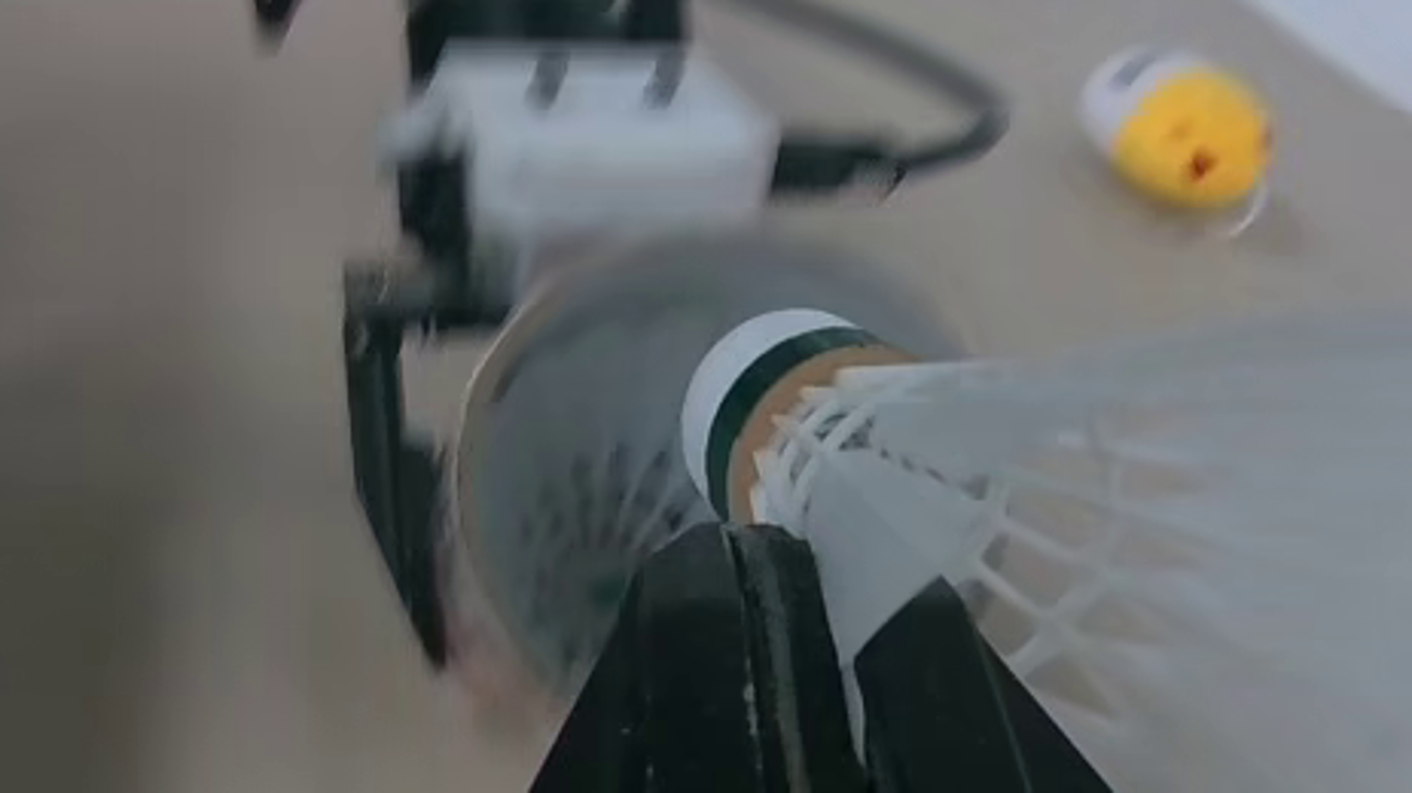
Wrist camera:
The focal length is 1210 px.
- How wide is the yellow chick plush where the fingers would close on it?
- roughly 9.1cm
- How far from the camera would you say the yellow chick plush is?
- It's about 52.0cm away.
